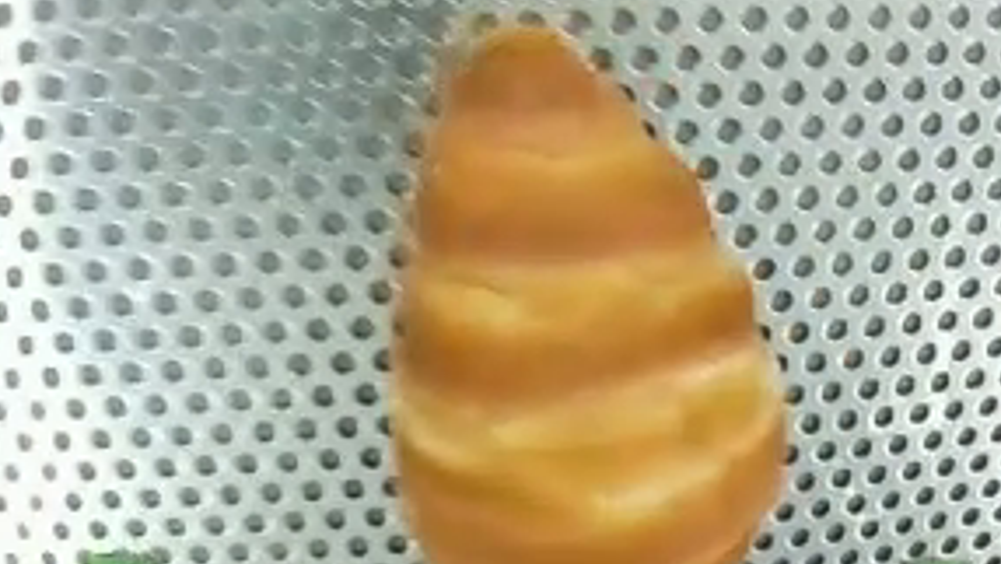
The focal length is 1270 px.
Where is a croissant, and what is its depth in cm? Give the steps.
Position in the image: (586, 404)
Endpoints: (393, 392), (782, 392)
Size in pixels = 782 − 393 = 389 px
Physical size ≈ 6.5 cm
Depth = focal length × physical size ÷ size in pixels = 1270 × 6.5 ÷ 389 = 21.2 cm
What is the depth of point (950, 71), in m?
0.229
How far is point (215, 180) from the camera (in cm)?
22.1
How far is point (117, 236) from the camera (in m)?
0.224
